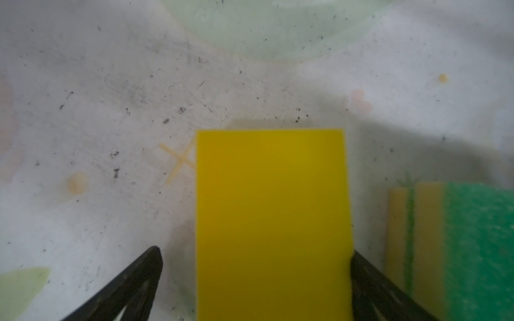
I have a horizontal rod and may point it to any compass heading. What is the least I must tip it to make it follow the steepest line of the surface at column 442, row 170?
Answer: 0 degrees.
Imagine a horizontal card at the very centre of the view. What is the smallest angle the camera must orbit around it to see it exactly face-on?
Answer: 7 degrees.
